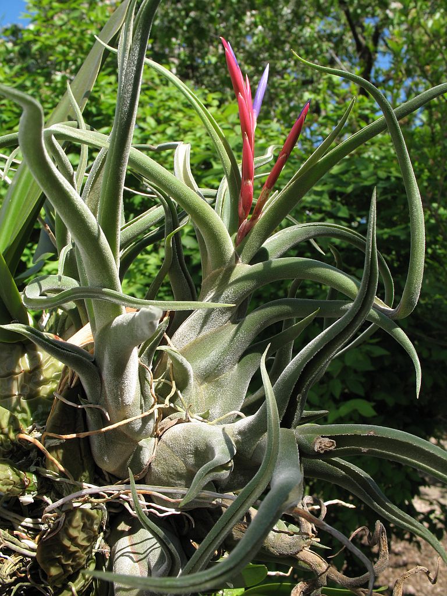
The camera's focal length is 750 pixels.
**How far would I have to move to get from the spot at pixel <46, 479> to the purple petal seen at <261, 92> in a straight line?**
7.1 inches

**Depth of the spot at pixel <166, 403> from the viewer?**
11.4 inches

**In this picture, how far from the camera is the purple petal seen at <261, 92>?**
12.7 inches

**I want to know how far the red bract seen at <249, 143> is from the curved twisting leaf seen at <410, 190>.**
2.7 inches

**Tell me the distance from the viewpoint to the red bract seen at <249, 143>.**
12.0 inches

